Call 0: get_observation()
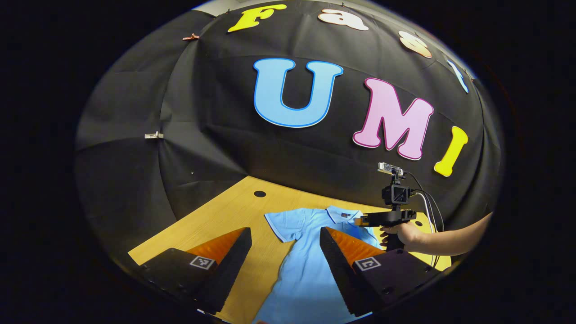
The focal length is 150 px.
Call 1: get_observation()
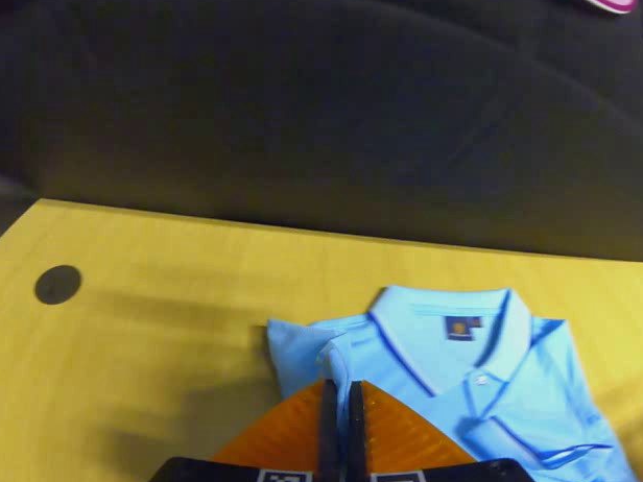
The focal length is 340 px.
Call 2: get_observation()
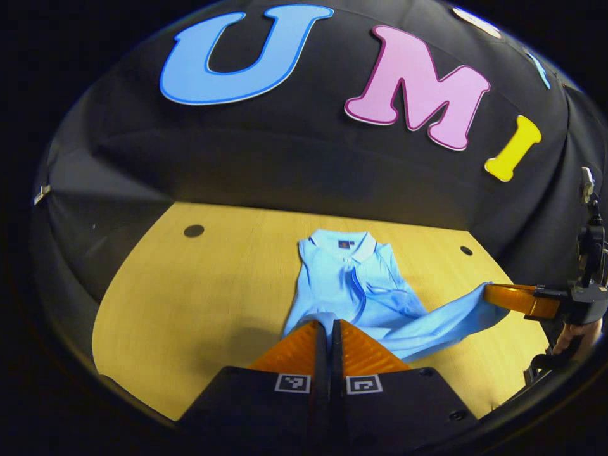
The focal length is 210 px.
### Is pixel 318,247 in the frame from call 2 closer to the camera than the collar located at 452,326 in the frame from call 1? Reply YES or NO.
NO

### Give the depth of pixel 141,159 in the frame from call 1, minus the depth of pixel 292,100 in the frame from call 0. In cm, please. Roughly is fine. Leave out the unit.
-22

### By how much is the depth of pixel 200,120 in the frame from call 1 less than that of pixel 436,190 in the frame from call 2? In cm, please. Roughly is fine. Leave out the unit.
27

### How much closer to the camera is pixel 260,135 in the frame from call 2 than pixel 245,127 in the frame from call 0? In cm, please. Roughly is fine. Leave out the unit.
19

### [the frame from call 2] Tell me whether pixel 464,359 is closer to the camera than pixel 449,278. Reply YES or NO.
YES

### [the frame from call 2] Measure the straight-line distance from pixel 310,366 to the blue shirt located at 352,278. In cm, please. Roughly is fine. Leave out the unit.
30

